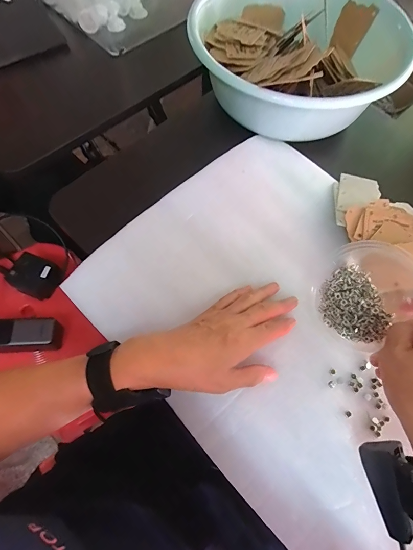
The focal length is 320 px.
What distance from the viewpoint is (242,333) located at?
302mm

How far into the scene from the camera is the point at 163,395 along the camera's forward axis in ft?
1.085

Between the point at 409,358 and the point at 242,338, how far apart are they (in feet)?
0.454

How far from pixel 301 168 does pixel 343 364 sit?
0.917 ft

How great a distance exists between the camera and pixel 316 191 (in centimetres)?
44.7

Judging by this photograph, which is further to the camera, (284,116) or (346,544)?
(284,116)

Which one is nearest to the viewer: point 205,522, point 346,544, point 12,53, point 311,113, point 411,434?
point 411,434

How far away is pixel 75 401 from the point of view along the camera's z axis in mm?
271

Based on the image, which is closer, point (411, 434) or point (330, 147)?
point (411, 434)

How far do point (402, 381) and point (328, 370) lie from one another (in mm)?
104

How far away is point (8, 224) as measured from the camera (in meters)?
1.277

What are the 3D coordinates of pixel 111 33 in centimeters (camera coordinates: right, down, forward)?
(-16.5, -41.4, 61.8)

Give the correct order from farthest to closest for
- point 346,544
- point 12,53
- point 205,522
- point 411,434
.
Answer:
point 12,53 → point 205,522 → point 346,544 → point 411,434

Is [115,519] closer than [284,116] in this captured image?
Yes

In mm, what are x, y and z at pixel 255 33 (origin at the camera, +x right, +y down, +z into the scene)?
(73, -345, 508)

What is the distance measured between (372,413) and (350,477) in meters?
0.068

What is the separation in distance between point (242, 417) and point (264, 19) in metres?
0.620

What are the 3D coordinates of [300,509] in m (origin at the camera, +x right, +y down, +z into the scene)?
(0.091, 0.229, 0.276)

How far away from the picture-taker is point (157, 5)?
2.230 ft

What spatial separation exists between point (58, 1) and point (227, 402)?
76.7 centimetres

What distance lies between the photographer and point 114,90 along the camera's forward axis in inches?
29.55

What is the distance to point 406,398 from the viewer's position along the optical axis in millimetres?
225

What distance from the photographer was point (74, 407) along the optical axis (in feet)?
0.901
